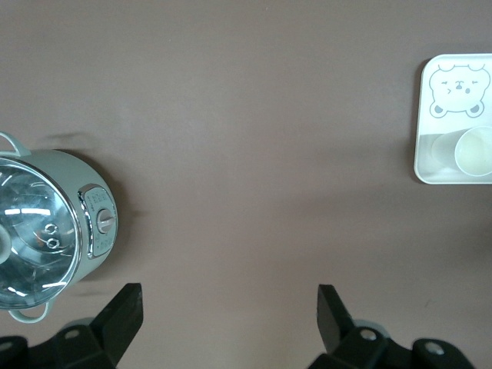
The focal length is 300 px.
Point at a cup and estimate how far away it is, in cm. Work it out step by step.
Location: (463, 150)
Edges: (461, 130), (461, 171)
Span in pixels = 171 - 130 = 41 px
Real span: about 6.4 cm
Distance = focal length * real span / span in pixels = 300 * 6.4 / 41 = 46.8 cm
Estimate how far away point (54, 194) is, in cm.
49.6
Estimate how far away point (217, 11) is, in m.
0.509
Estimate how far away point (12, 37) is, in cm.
52.7
